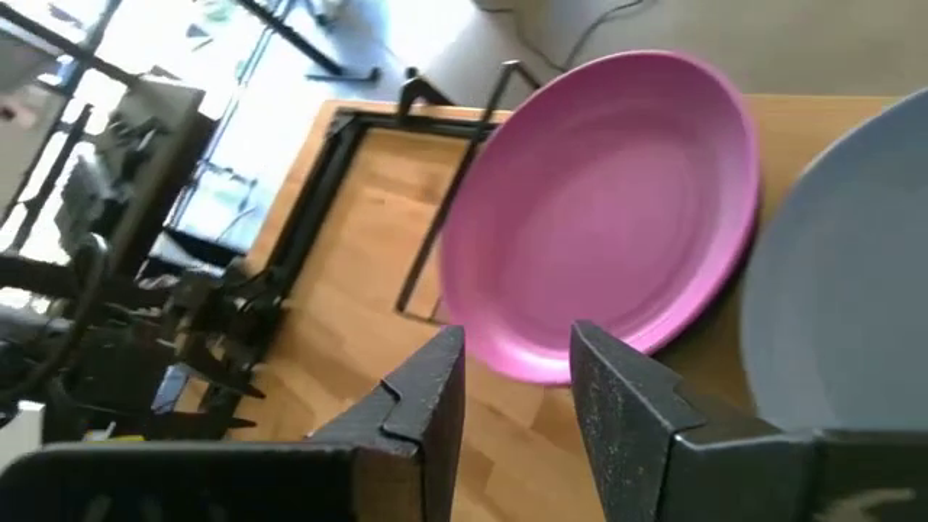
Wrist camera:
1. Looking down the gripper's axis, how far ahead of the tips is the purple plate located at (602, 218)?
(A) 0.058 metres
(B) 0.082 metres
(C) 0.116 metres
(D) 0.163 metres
(D)
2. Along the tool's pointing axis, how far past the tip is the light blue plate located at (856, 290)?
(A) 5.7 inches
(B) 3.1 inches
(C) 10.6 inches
(B)
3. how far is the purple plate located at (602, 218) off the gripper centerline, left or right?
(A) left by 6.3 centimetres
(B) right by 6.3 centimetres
(B)
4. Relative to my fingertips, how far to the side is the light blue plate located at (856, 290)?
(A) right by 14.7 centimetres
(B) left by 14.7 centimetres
(A)
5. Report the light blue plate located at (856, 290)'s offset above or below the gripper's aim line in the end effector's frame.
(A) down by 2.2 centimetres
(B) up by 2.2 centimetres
(A)
